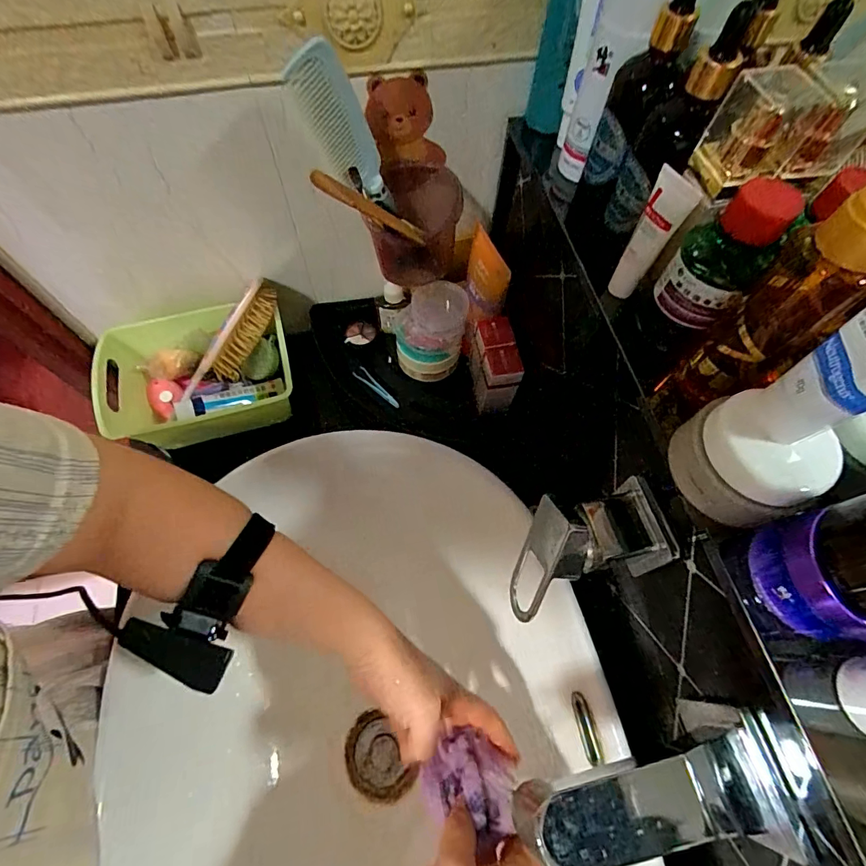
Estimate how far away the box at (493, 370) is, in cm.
50.1
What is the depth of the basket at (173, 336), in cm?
49.2
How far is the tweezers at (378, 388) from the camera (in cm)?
53.4
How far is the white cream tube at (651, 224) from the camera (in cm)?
27.0
